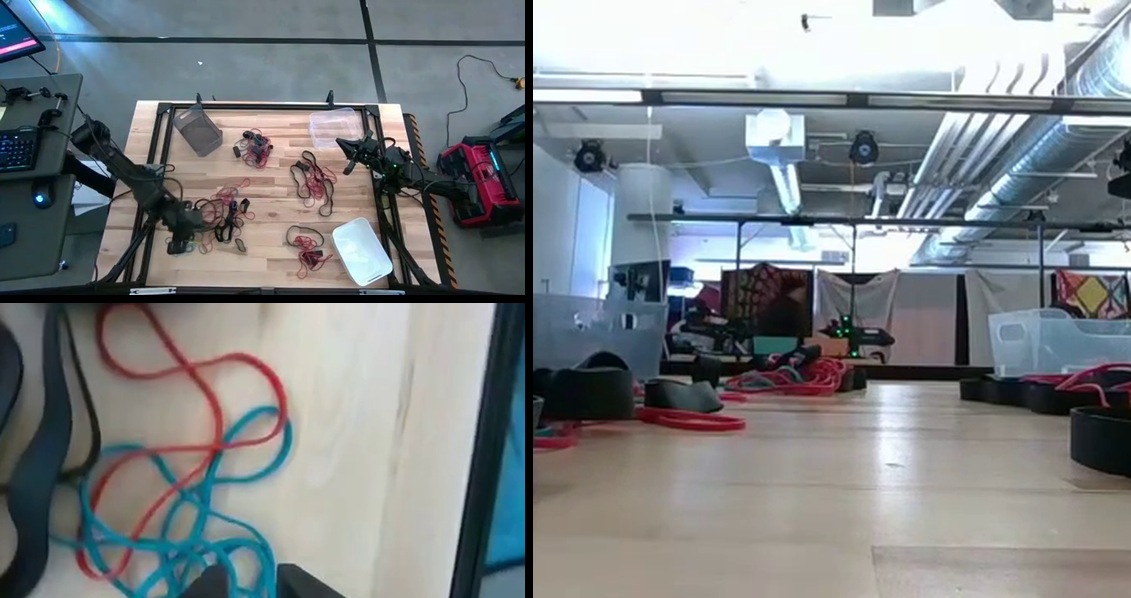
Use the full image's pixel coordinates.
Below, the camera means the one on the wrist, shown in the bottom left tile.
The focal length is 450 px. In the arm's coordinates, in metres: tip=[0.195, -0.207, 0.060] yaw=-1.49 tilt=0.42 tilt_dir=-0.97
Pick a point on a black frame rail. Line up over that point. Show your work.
Black frame rail: at (485, 450)
Where the gripper would land: (175, 533)
Offset right in the picture ~ 0.164 m
Offset up in the picture ~ 0.031 m
Picture right, in the arm's axes = (cos(yaw), sin(yaw)) = (cos(-1.49), sin(-1.49)) = (0.081, -0.997)
Picture up, in the arm's axes = (-sin(yaw), cos(yaw)) = (0.997, 0.081)
Move = offset right * picture right + offset up * picture up = 0.164 * (0.081, -0.997) + 0.031 * (0.997, 0.081) = (0.044, -0.161) m
Goal = tip + move = (0.195, -0.207) + (0.044, -0.161) = (0.239, -0.368) m
Length of the move = sqrt(0.044**2 + (-0.161)**2) = 0.167 m
Lined up to begin with (within 0.02 m)? 0.167 >= 0.02, so no
